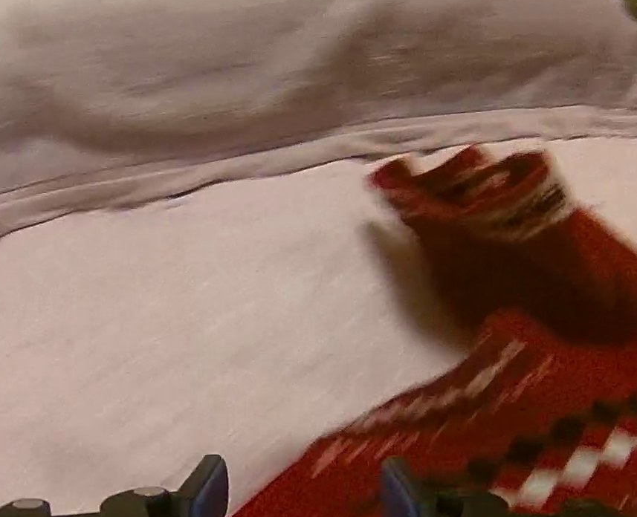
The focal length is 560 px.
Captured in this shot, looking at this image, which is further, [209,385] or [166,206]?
[166,206]

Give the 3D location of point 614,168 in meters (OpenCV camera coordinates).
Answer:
(0.209, -0.070, 0.353)

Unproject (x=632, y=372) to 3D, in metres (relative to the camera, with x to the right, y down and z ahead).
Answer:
(0.156, 0.051, 0.238)

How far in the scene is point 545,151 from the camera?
0.362m

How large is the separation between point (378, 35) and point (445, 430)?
0.244 m

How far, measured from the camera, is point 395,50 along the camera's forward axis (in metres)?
0.341

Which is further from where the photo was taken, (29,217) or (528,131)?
(528,131)

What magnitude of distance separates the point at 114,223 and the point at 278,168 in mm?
102

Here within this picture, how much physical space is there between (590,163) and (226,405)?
0.966 feet

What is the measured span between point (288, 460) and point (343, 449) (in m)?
0.023

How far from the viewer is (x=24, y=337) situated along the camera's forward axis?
9.60 inches

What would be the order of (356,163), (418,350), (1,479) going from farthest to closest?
(356,163), (418,350), (1,479)

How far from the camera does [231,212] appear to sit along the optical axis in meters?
0.303

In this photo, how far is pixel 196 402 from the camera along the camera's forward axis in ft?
0.746

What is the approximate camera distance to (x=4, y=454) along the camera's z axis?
20.6 cm

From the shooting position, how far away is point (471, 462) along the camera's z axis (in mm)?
210

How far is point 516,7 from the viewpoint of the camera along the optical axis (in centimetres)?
35.3

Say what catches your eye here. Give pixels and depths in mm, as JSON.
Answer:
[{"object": "lilac pillow", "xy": [205, 47], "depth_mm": 309}, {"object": "pale pink bedspread", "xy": [56, 366], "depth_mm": 234}]
